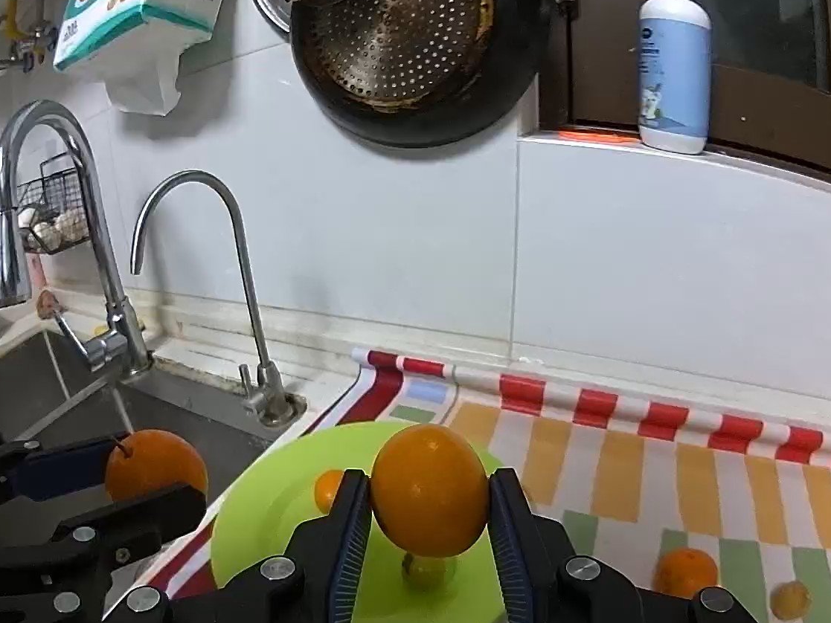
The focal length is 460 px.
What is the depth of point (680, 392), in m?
0.372
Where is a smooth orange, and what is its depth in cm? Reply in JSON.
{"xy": [428, 476], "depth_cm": 10.9}
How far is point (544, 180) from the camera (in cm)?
34.2
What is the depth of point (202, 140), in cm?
44.6
